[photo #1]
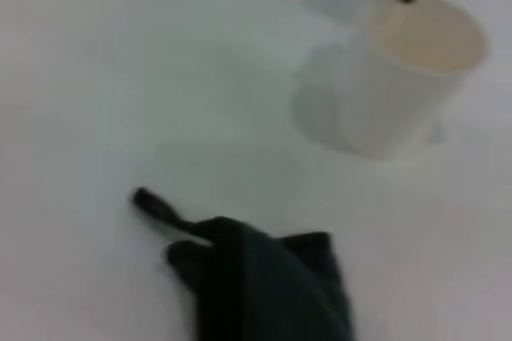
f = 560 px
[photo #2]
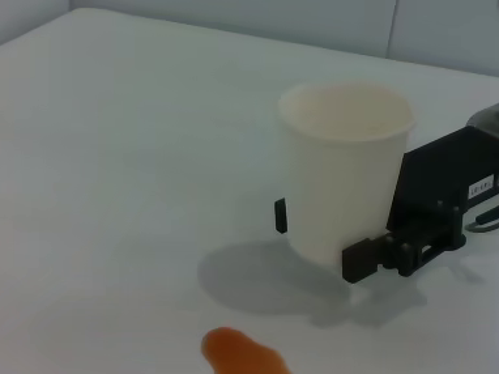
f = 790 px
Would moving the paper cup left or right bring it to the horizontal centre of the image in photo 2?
Left.

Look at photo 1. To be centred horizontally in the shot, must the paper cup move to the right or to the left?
Left.

